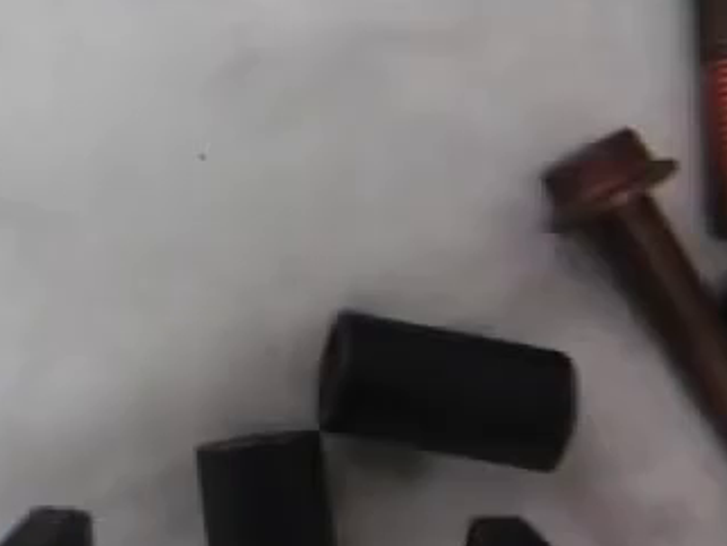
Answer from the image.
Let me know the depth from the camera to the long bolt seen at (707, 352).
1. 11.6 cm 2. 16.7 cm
2

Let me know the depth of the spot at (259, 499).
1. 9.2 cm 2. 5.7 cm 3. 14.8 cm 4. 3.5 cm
3

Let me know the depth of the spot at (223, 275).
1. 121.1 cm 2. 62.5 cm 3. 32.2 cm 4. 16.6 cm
4

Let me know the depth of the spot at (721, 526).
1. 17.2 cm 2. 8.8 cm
1

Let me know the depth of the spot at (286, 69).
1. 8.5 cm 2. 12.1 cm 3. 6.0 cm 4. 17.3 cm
4

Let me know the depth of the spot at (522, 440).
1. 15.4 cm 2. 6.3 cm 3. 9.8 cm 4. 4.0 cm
1

